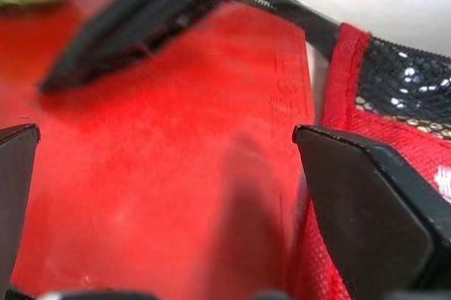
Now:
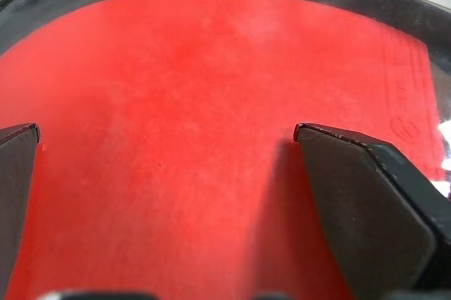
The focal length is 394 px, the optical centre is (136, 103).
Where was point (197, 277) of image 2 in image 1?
[127, 191]
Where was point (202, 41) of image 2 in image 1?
hidden
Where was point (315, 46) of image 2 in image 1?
[223, 31]
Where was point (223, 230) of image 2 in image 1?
[148, 159]
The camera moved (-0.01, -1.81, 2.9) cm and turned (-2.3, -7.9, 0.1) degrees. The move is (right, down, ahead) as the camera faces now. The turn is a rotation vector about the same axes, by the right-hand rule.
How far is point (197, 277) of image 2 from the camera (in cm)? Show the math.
Same point in image 1: (127, 191)
Lens distortion: small
With the camera's turn undone = (127, 191) rotated by (2.3, 7.9, -0.1) degrees = (182, 175)
Shift in y = 175 - 277 = -102 px
Pixels from centre = 175 - 103 = 72 px
Depth = (focal length * move down - pixels from centre * move ahead) / shift = (394 * (-1.81) - 72 * 2.9) / (-102) = (-713.14 - 208.8) / (-102) = -921.94 / (-102) = 9.0 cm
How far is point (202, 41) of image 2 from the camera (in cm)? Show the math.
Same point in image 1: hidden, so can't triangulate
Depth by eye ~ 13.0 cm
